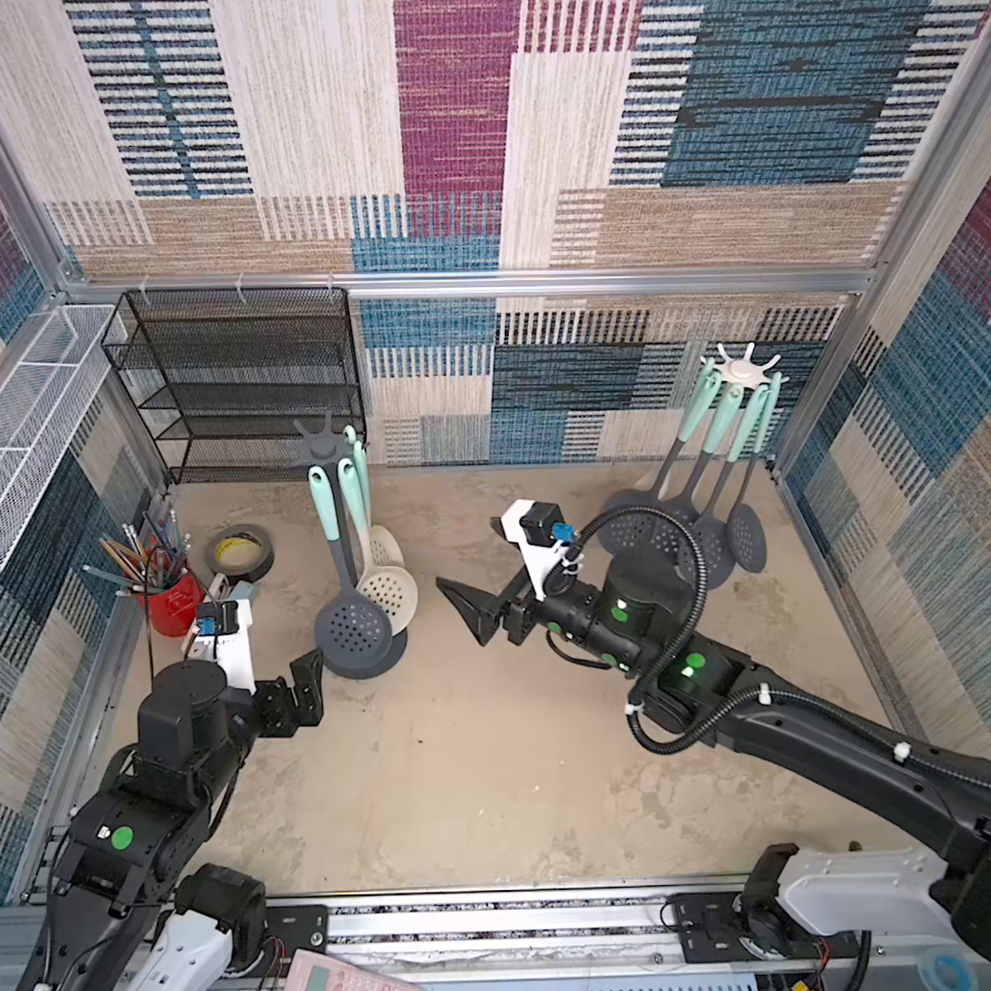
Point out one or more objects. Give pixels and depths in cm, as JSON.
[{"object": "grey skimmer", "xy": [746, 535], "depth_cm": 95.5}, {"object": "black wire mesh shelf", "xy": [223, 378], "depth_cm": 110.2}, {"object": "grey utensil rack stand", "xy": [323, 447], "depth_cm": 69.3}, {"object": "black tape roll", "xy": [239, 550], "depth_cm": 110.0}]
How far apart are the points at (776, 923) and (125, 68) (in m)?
1.168
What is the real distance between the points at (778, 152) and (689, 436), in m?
0.390
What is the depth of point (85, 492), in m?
1.024
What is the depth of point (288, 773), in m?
0.876
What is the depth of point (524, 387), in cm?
113.3
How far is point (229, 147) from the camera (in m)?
0.814
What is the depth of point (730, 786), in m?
0.860
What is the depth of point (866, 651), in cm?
103.4
